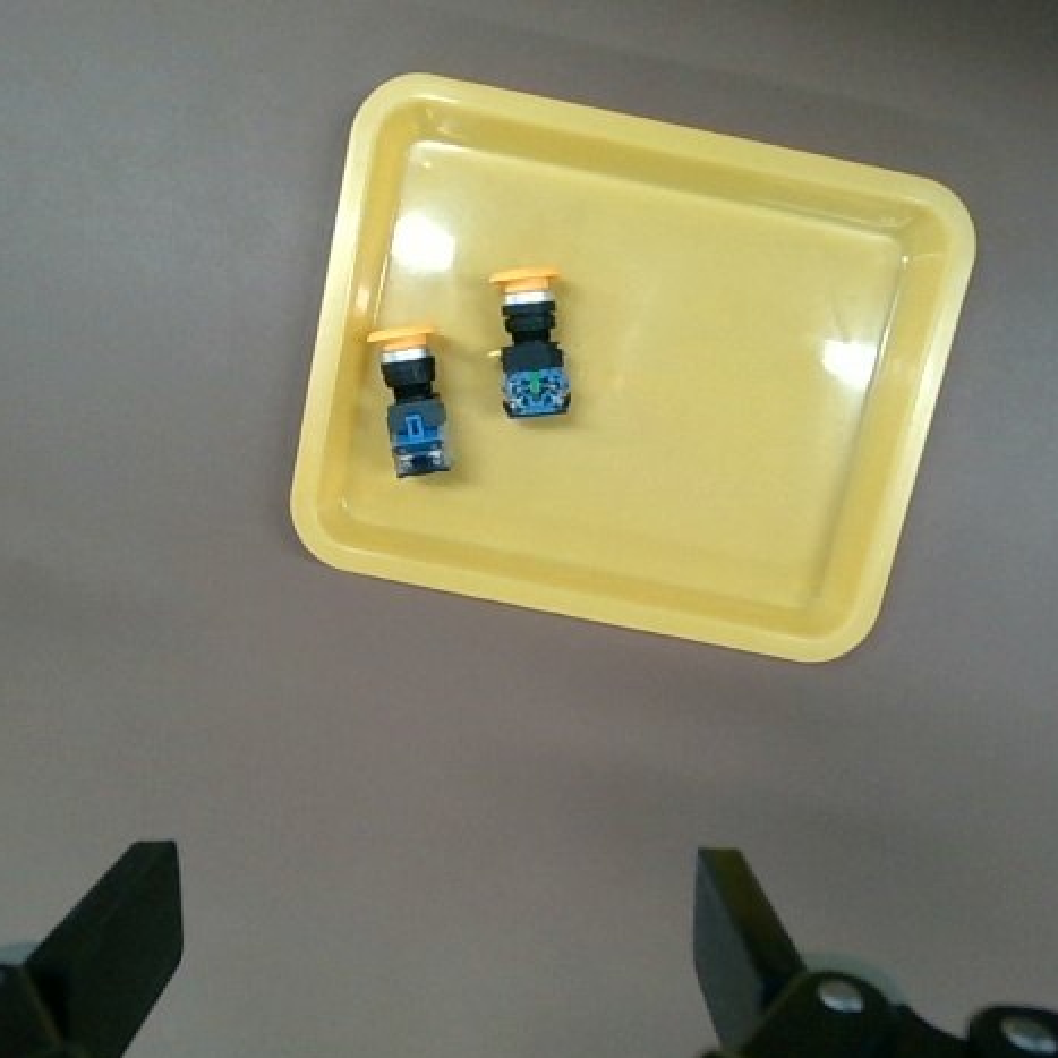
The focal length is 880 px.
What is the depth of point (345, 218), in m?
0.46
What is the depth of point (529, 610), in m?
0.52
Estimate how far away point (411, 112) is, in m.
0.46
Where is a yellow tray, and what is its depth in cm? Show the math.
Pixel: (762, 295)
Edges: (322, 309), (926, 432)
Span in pixels = sqrt((926 - 322)^2 + (432 - 309)^2) = 616 px
Real span ≈ 33.5 cm
Depth = focal length * real span / span in pixels = 880 * 33.5 / 616 = 47.9 cm
